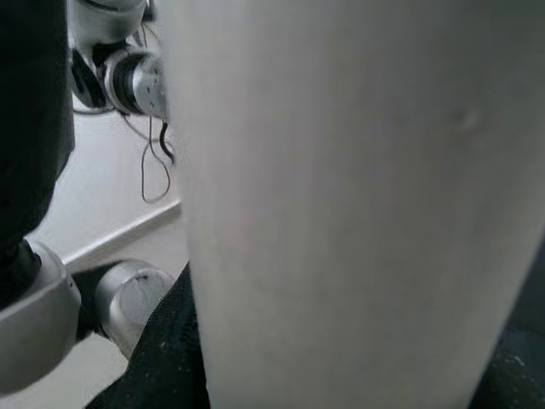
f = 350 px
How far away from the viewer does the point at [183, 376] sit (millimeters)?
61 millimeters

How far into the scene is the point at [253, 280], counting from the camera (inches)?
2.2 inches

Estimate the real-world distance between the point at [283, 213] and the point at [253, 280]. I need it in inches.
0.5 inches

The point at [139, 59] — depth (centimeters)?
32.7 centimeters

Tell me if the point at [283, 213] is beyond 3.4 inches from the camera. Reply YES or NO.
NO

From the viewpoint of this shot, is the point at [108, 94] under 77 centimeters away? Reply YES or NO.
YES

